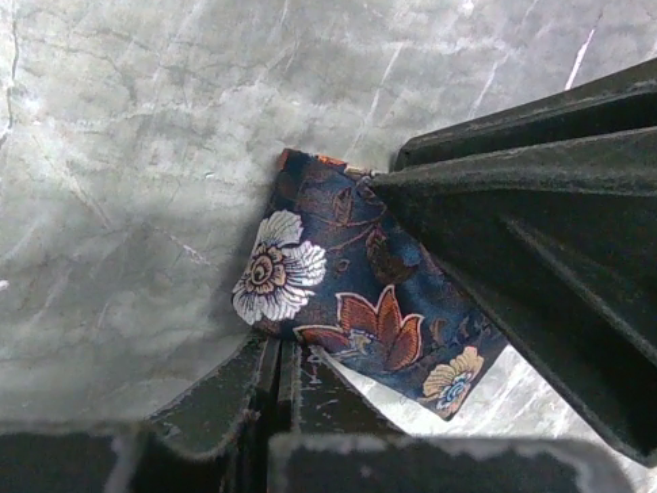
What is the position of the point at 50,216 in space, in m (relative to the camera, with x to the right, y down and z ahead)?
(-0.055, -0.006, 0.114)

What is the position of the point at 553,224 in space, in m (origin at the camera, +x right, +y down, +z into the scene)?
(0.041, -0.004, 0.109)

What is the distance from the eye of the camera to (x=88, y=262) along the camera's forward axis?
0.122 meters

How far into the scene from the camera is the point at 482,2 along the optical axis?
0.152 metres

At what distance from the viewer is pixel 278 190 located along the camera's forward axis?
0.129m

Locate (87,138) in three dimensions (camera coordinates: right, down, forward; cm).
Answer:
(-4.7, -2.1, 11.3)

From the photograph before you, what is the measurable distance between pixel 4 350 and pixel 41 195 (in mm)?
34

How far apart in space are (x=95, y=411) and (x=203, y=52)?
85mm

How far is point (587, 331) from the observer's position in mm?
119

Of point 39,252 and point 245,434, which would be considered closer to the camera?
point 245,434

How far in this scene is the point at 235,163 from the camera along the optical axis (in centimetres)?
13.1

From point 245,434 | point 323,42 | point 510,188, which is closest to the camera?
point 245,434

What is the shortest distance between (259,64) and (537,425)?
190 millimetres

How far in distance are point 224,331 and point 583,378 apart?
0.082 meters

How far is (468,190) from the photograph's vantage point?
0.114m

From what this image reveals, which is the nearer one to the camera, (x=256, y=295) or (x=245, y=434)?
(x=245, y=434)

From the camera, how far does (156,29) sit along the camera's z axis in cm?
11.3

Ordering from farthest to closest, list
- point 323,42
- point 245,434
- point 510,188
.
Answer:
point 323,42 > point 510,188 > point 245,434

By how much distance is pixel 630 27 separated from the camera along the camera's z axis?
0.186m

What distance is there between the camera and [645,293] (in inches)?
4.15

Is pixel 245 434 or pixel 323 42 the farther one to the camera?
pixel 323 42

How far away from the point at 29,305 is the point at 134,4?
6.4 centimetres

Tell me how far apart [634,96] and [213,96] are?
0.270ft
